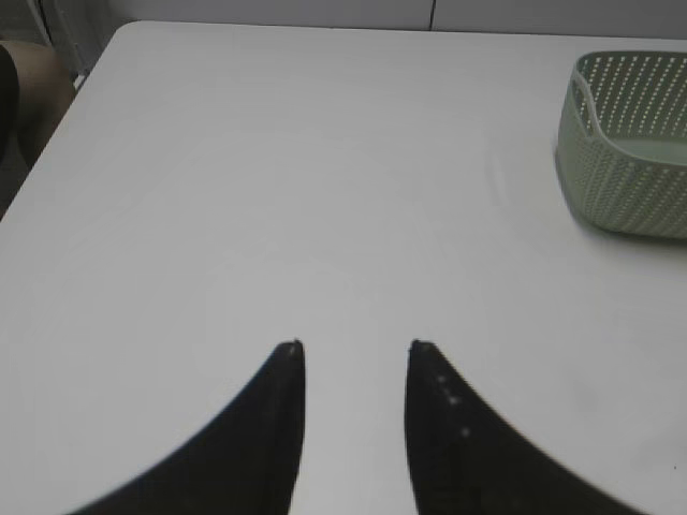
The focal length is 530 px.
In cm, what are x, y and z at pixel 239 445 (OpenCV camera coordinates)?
(-1.6, 2.9, 7.7)

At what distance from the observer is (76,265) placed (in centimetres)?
41.9

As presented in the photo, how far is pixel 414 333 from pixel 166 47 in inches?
18.49

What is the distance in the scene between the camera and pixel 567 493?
0.07 m

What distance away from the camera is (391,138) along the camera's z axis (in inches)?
21.26

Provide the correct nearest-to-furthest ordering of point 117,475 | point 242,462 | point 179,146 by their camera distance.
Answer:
point 242,462 → point 117,475 → point 179,146

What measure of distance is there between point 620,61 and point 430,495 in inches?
19.57

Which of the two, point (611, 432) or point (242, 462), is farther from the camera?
point (611, 432)

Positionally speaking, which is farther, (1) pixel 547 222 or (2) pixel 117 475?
(1) pixel 547 222

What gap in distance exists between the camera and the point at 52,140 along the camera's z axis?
0.52m

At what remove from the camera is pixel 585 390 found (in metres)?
0.36

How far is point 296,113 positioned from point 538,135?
0.834 feet

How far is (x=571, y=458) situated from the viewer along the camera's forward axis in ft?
1.09

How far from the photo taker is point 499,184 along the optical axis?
0.50m

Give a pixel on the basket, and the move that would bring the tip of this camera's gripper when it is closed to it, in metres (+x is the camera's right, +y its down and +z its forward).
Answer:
(629, 160), offset (0.208, -0.094, 0.275)

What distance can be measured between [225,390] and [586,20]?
2.095 feet

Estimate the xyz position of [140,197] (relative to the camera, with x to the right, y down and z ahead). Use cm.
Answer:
(-18.4, -4.0, 47.1)

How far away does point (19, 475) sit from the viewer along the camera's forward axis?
31.4cm
